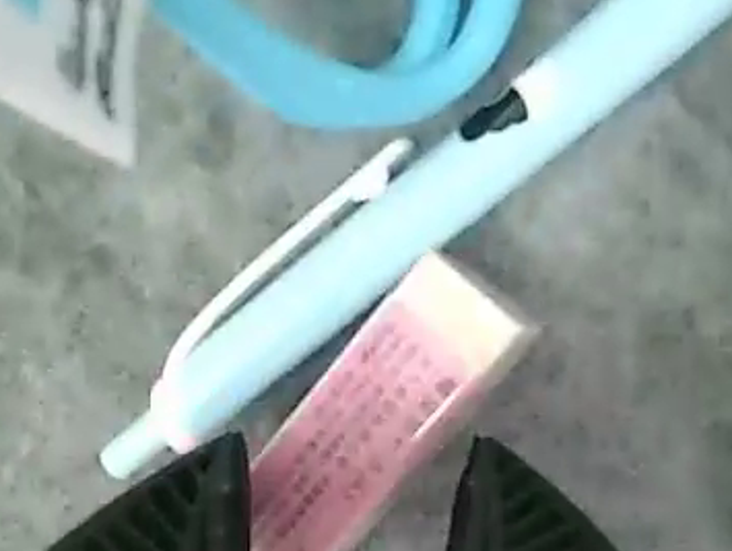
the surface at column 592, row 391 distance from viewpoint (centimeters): 13.4
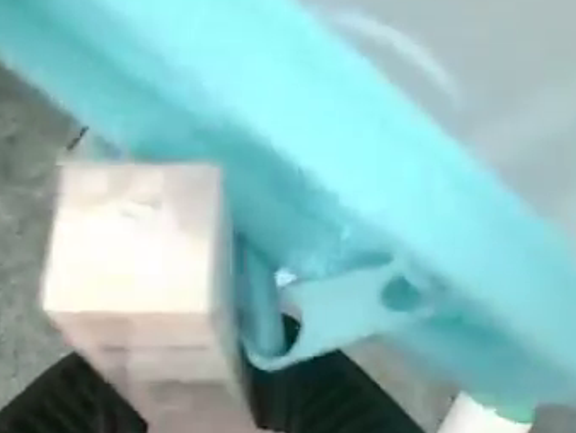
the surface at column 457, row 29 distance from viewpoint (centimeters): 18.5
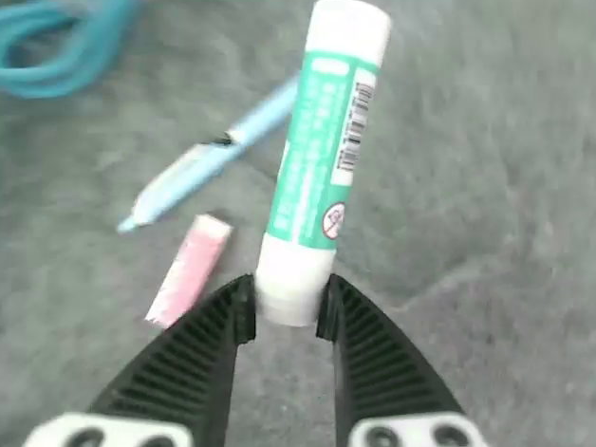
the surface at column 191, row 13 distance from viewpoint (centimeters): 21.5
